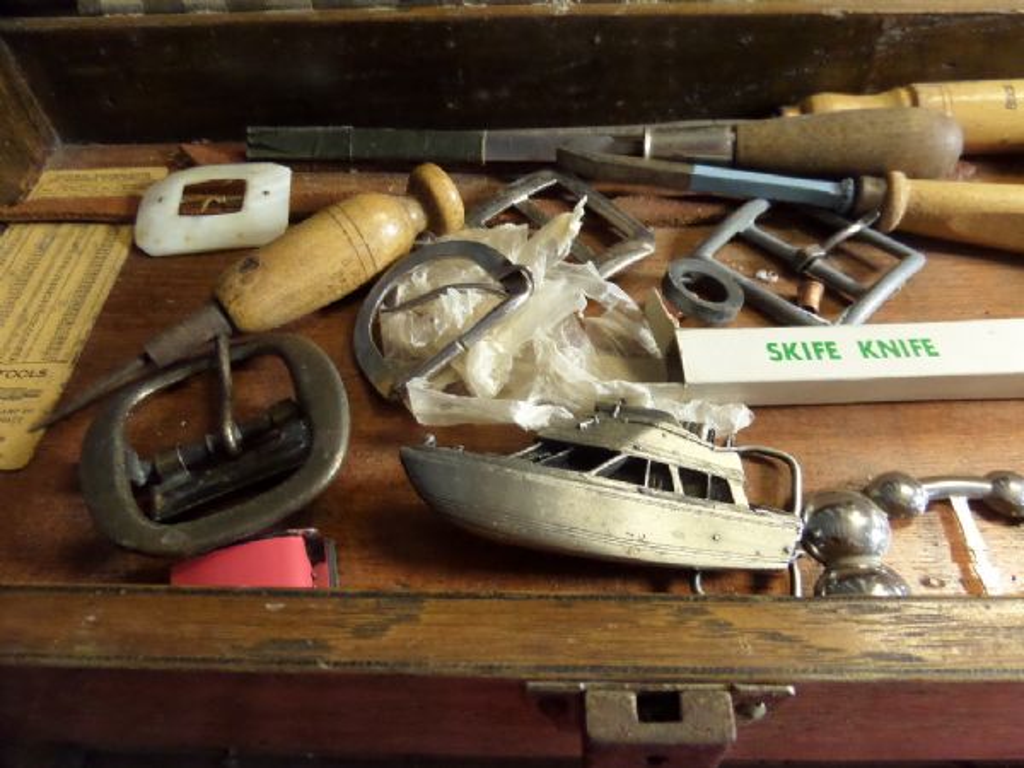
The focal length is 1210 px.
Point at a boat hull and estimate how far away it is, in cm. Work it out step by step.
Pixel: (596, 514)
Opposite edges: (408, 473), (794, 548)
Apparent size = √((794 - 408)² + (548 - 473)²) = 393 px
Physical size ≈ 9.0 cm
Depth = focal length × physical size / apparent size = 1210 × 9.0 / 393 = 27.7 cm
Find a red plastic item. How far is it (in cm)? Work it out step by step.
Pixel: (261, 565)
Opposite edges: (171, 572), (333, 558)
Apparent size = √((333 - 171)² + (572 - 558)²) = 163 px
Physical size ≈ 3.8 cm
Depth = focal length × physical size / apparent size = 1210 × 3.8 / 163 = 28.2 cm
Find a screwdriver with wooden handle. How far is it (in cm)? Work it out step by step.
Pixel: (656, 140)
Opposite edges: (246, 151), (958, 140)
Apparent size = √((958 - 246)² + (151 - 140)²) = 712 px
Physical size ≈ 21.7 cm
Depth = focal length × physical size / apparent size = 1210 × 21.7 / 712 = 36.9 cm
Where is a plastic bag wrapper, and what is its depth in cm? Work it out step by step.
Pixel: (535, 342)
Opposite edges: (381, 314), (750, 413)
Apparent size = √((750 - 381)² + (413 - 314)²) = 382 px
Physical size ≈ 10.4 cm
Depth = focal length × physical size / apparent size = 1210 × 10.4 / 382 = 32.9 cm
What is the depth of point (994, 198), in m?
0.352
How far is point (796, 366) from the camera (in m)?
0.316
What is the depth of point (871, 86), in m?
0.390
